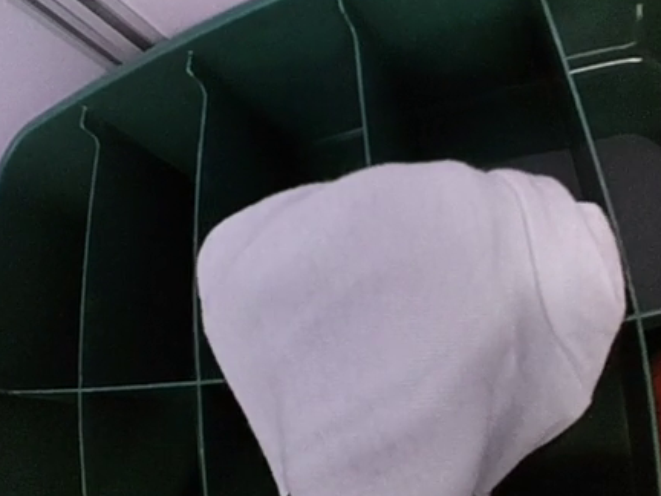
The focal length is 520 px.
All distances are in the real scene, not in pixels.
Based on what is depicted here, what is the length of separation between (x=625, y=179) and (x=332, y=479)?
157 mm

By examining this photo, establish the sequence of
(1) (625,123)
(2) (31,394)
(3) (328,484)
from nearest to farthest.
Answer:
(3) (328,484) < (1) (625,123) < (2) (31,394)

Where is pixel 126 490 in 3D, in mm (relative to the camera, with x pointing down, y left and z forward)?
(92, 79, 175)

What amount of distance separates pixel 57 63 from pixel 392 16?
226mm

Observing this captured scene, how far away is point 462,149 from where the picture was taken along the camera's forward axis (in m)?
0.20

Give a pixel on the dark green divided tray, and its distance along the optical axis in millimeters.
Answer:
(3, 202), 211 millimeters

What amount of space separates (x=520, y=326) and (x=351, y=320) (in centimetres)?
2.7

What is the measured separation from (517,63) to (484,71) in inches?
0.53

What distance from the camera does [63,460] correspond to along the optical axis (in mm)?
209

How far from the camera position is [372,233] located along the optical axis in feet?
0.24

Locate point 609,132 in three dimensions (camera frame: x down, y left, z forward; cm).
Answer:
(-4.4, -10.4, 17.3)

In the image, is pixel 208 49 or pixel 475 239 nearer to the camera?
pixel 475 239

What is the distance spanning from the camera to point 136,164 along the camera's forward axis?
0.720 feet

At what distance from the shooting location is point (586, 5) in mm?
151

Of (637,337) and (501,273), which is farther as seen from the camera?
(637,337)

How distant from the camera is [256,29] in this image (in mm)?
166

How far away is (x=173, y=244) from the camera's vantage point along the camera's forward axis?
0.23 metres

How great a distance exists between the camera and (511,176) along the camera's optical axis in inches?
3.29

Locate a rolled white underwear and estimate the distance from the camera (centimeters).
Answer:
[415, 339], 7.0 centimeters
